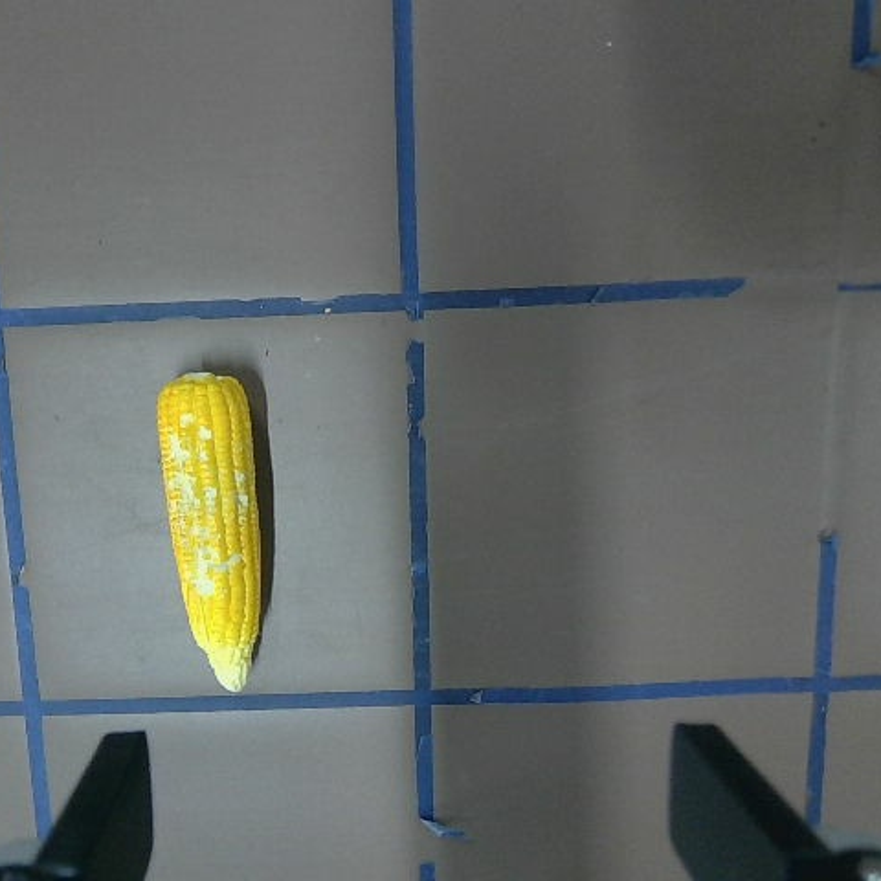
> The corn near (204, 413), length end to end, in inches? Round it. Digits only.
7
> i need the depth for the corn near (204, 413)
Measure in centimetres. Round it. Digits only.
44
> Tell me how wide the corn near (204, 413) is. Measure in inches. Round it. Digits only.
2
